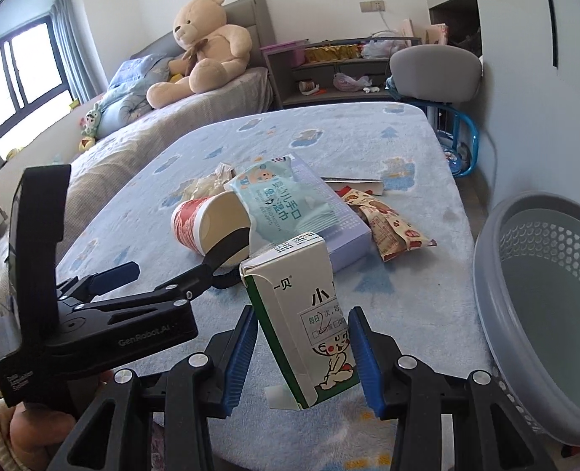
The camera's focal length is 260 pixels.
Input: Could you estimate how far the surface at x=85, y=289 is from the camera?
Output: 5.9 in.
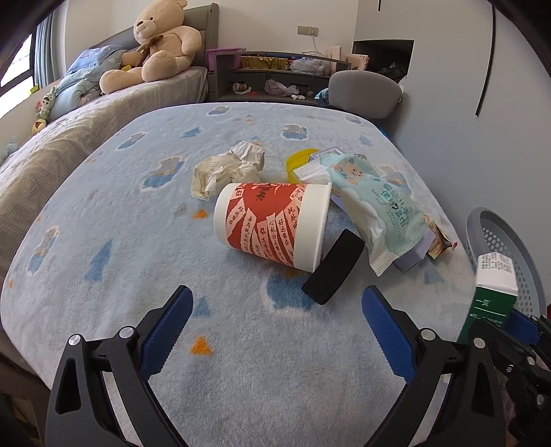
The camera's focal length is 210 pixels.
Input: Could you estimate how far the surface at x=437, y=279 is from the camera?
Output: 6.7 in.
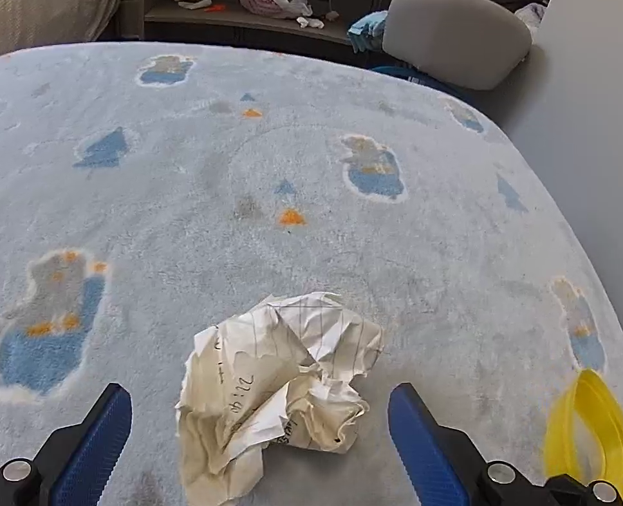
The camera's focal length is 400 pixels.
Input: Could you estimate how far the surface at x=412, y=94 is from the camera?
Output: 17.6 in.
